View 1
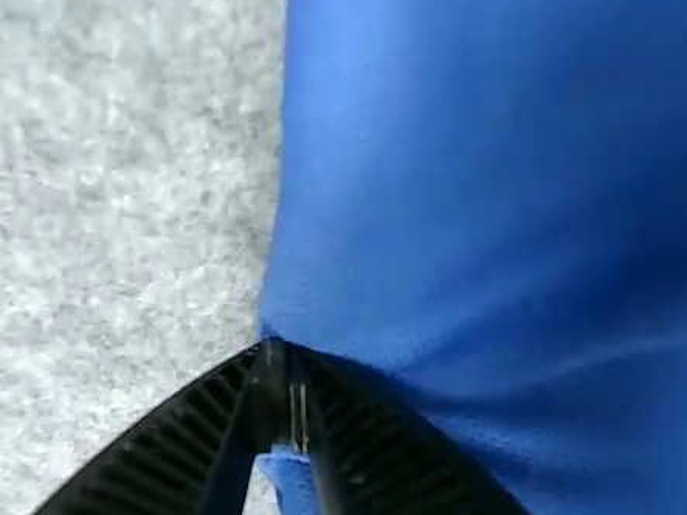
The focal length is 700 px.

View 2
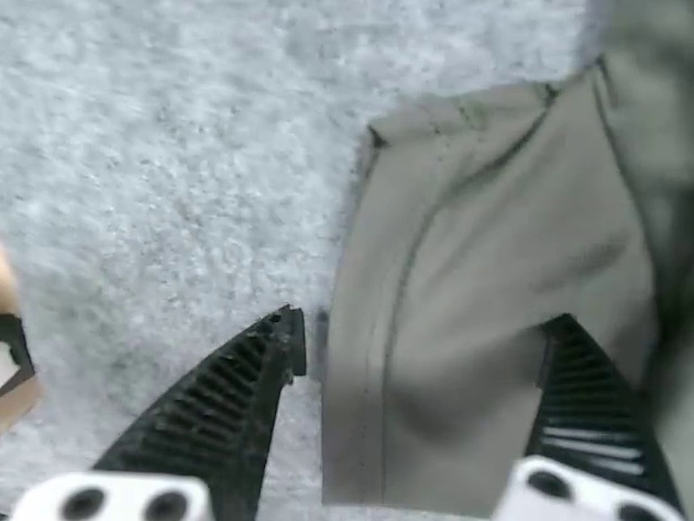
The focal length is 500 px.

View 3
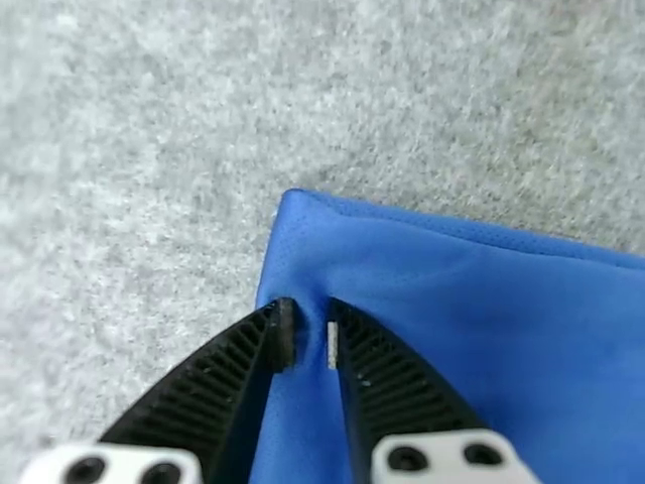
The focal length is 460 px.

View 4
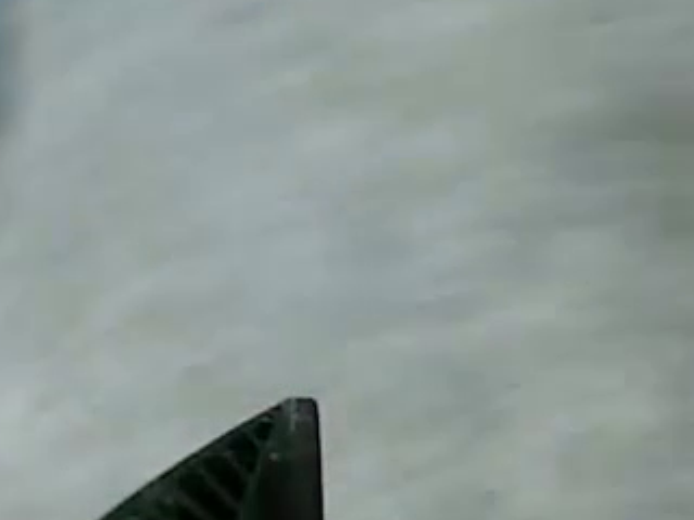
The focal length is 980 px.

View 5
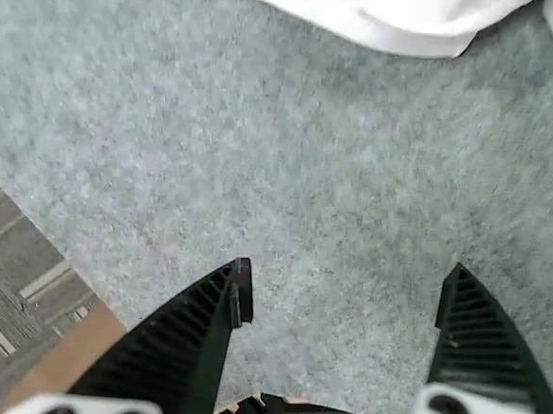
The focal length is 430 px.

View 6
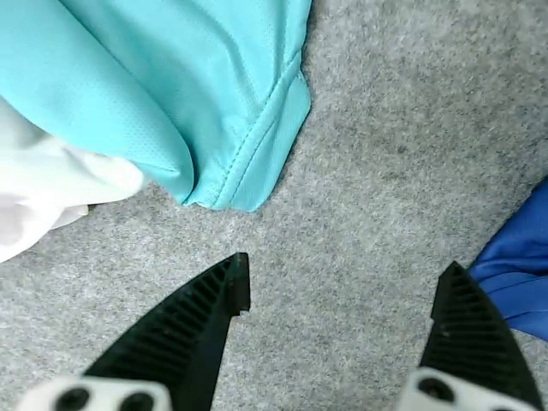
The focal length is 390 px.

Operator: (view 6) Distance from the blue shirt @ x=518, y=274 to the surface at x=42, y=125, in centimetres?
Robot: 22.0 cm
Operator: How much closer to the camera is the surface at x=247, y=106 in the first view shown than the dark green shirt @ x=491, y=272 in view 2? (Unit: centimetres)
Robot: 2.4 cm
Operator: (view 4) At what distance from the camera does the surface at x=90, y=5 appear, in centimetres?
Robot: 22.4 cm
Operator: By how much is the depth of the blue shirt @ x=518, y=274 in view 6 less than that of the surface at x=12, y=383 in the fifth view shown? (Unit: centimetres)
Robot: 105.1 cm
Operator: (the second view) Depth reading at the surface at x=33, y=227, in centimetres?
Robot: 12.2 cm
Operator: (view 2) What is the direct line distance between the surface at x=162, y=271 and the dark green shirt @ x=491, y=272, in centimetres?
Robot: 8.0 cm
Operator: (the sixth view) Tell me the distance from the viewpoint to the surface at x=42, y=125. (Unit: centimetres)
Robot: 14.5 cm
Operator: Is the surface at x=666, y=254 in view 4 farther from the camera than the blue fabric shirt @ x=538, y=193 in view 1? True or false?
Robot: True
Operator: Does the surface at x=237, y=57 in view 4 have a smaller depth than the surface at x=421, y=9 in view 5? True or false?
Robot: False
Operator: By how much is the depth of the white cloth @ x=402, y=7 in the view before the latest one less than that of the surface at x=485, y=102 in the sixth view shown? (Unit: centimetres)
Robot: 4.1 cm
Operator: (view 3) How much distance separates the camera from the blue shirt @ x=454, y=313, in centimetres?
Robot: 12.0 cm
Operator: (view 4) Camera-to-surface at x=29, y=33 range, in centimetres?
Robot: 22.5 cm
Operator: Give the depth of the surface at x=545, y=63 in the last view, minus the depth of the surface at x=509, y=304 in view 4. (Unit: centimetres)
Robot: -6.0 cm
